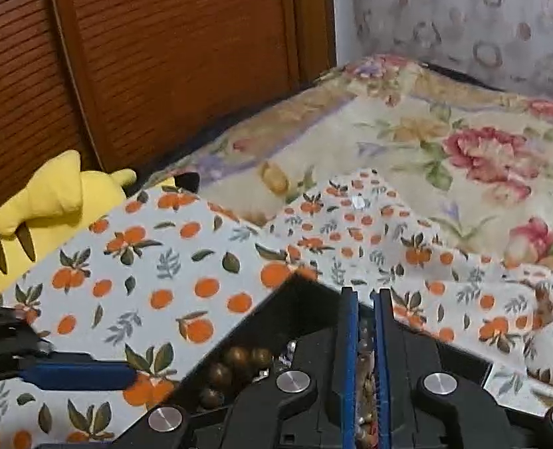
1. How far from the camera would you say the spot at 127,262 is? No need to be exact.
37 cm.
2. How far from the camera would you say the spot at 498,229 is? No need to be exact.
69 cm.
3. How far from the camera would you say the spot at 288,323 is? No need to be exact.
25 cm.
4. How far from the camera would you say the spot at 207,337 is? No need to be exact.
29 cm.
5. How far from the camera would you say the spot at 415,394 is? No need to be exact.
8 cm.
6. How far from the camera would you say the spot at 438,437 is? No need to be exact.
7 cm.
